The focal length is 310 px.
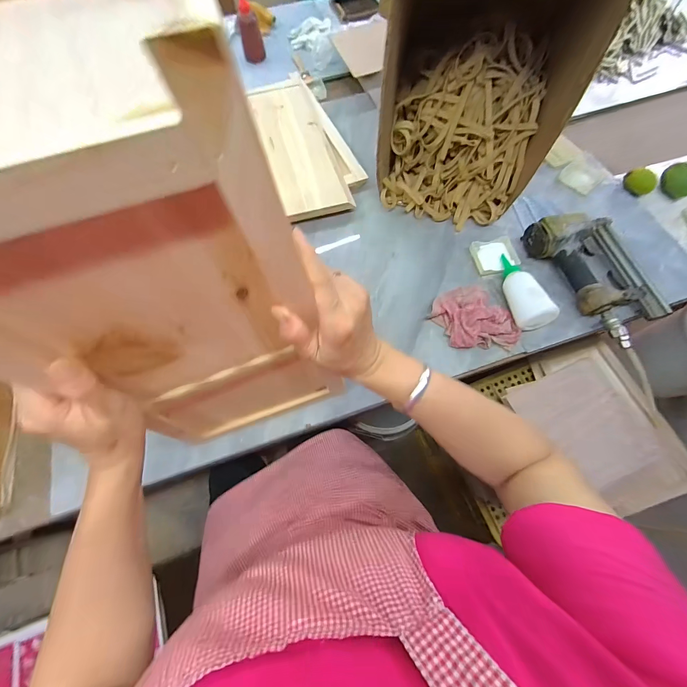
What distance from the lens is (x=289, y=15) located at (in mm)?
958

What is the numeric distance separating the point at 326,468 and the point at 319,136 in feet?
2.399

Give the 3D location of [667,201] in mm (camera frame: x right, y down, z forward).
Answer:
(702, -308, 663)

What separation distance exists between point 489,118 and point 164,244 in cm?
60.7

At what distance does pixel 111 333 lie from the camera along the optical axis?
8.93 inches

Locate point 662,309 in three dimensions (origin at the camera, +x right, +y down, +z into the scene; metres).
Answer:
(0.533, -0.057, 0.511)

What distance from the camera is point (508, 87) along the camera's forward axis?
524 mm

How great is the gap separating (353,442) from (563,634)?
17.61 inches

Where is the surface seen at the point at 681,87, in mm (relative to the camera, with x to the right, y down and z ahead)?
(869, -659, 786)

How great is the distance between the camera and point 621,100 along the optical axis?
2.549 ft

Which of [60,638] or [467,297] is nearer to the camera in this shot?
[60,638]

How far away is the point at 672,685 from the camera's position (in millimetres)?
133

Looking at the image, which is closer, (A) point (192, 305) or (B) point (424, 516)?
(A) point (192, 305)

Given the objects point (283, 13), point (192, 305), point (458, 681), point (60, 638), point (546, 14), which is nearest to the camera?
point (458, 681)

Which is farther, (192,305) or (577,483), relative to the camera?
(577,483)

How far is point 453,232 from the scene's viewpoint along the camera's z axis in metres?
0.634

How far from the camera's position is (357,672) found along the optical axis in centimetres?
17.1

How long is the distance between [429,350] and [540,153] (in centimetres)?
37.4

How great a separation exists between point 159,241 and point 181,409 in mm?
268

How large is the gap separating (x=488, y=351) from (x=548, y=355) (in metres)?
0.480

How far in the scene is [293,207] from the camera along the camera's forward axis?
645 millimetres

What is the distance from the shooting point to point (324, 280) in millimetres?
252

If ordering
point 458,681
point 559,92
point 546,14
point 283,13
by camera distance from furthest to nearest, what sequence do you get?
point 283,13, point 546,14, point 559,92, point 458,681
